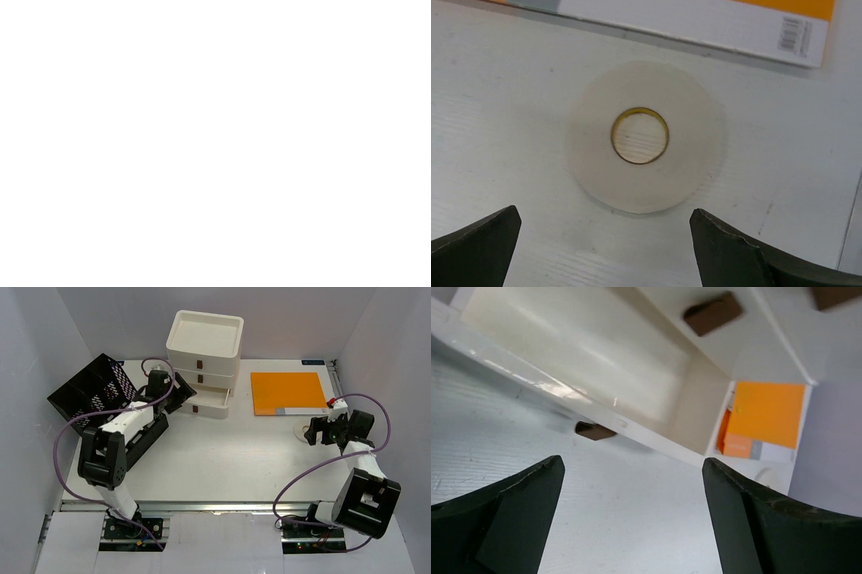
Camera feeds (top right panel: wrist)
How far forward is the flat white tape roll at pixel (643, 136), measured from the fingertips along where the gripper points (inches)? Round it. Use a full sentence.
Looking down the gripper's axis, the fingertips are behind the flat white tape roll at pixel (643, 136) by 3 inches.
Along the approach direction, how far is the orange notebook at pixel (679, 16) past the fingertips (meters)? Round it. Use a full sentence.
The approach depth from the fingertips to the orange notebook at pixel (679, 16) is about 0.14 meters.
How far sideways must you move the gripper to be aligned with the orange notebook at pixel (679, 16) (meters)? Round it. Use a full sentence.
The lateral move that lines the hand up with the orange notebook at pixel (679, 16) is 0.05 meters right.
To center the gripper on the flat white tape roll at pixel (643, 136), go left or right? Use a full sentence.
To center on the flat white tape roll at pixel (643, 136), the arm must translate right.
